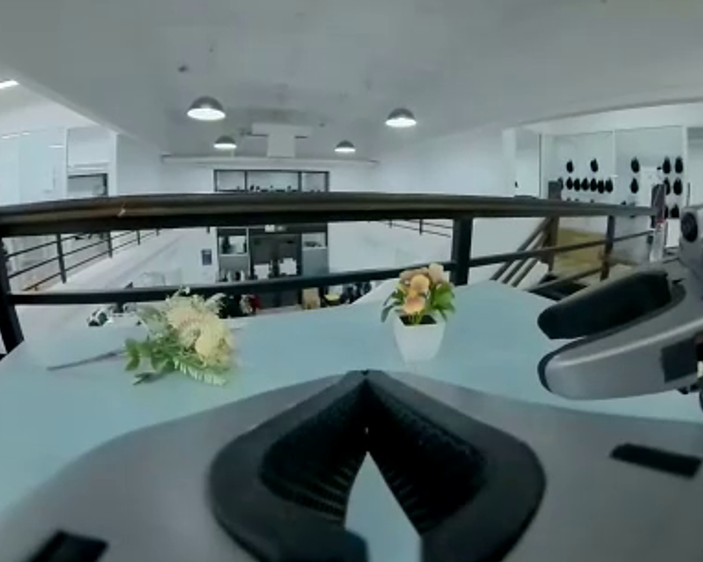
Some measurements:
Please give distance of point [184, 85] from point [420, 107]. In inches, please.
My estimate is 165.9 in.
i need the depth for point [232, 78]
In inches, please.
I'd estimate 141.1 in.
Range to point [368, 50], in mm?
The camera is 3165 mm from point [368, 50].
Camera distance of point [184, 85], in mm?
Close to 3511 mm.
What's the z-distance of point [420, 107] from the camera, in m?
The depth is 4.410 m.
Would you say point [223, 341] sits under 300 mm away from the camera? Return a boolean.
False
